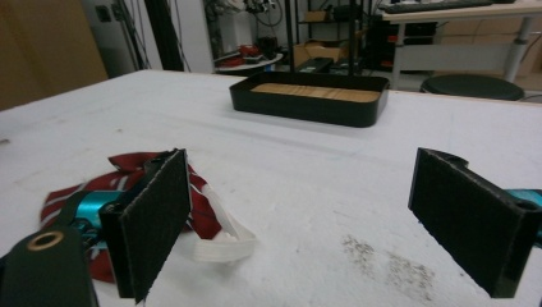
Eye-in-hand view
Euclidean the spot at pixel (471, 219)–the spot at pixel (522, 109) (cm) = 33
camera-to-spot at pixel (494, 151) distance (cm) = 24
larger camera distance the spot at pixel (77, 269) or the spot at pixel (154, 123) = spot at pixel (154, 123)
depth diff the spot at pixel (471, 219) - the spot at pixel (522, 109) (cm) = -23
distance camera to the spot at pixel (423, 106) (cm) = 34
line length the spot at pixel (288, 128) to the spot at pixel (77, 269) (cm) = 28
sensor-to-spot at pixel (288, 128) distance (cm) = 32
